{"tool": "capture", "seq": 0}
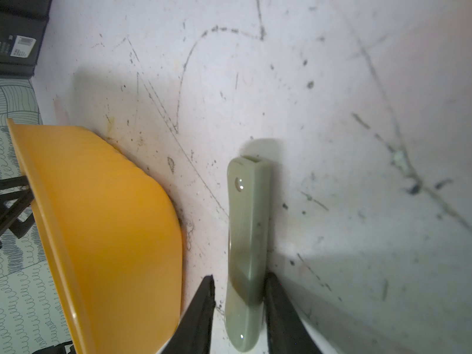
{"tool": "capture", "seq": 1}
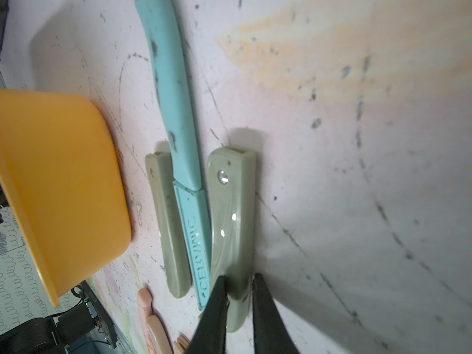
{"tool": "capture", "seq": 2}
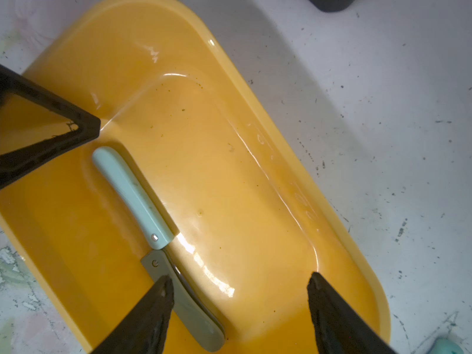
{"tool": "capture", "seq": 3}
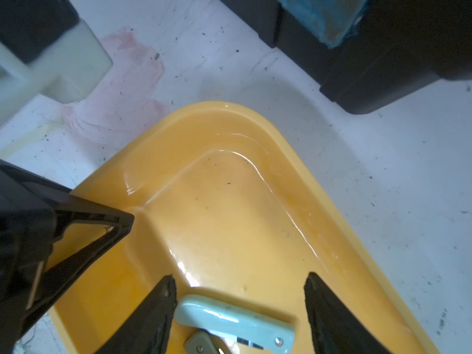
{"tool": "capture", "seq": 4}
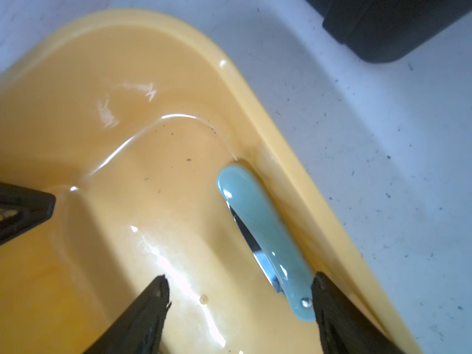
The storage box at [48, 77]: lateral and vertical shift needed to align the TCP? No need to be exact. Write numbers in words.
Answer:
left by seven centimetres and up by eight centimetres
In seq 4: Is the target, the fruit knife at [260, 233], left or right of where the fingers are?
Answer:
right
